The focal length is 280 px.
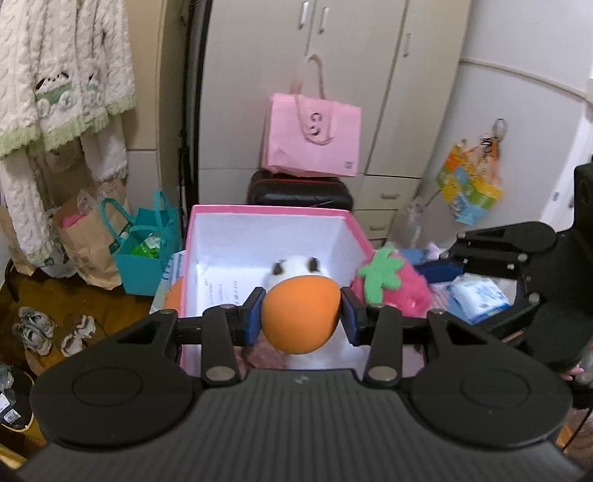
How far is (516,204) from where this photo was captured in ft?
2.415

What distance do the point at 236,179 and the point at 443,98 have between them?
3.159 feet

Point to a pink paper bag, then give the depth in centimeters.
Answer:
(313, 136), 87.3 centimeters

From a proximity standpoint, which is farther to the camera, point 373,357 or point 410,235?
point 410,235

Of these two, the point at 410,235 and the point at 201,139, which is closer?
the point at 201,139

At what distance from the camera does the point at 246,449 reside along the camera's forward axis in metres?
0.036

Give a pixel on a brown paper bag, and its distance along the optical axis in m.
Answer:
[89, 252], 0.723 m

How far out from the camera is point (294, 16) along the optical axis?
0.704 metres

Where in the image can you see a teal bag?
[148, 252]

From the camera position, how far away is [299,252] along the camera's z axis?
1.284ft

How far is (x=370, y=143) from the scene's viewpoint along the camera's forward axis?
1072mm

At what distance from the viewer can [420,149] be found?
3.784 feet

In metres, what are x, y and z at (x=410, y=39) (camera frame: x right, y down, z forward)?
(0.427, -0.730, 0.821)

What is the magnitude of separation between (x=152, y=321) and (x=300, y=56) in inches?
36.93

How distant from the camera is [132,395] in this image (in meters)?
0.045

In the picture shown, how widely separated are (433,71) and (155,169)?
4.010 feet

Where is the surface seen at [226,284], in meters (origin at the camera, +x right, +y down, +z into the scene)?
(-0.099, 0.076, 0.360)

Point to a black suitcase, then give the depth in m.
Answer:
(300, 192), 0.894 m

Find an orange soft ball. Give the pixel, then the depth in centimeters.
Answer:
(301, 314), 12.4 centimeters

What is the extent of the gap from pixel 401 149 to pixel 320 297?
1158mm

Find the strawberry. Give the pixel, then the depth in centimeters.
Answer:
(389, 280), 16.6 centimeters

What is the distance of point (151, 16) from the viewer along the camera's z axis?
25.10 inches

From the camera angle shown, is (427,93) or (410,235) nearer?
(427,93)
